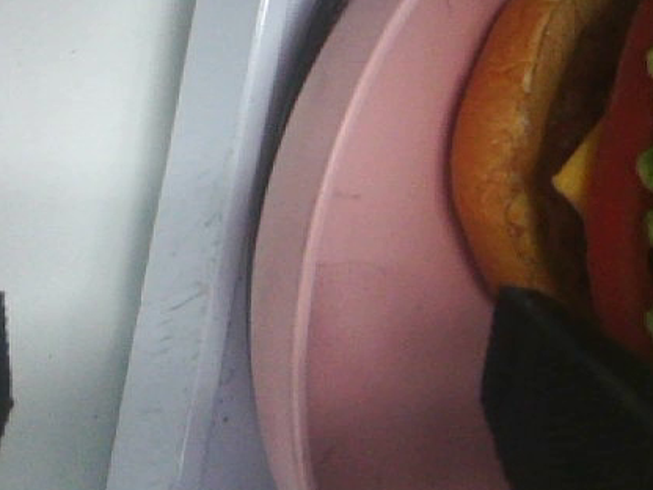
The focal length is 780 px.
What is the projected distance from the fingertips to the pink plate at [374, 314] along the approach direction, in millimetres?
About 67mm.

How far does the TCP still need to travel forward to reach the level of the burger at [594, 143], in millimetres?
Approximately 55mm.

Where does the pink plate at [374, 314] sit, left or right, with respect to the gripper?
Right for the pink plate at [374, 314].

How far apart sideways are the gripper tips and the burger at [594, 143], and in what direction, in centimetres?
Roughly 7.5cm right for the burger at [594, 143].

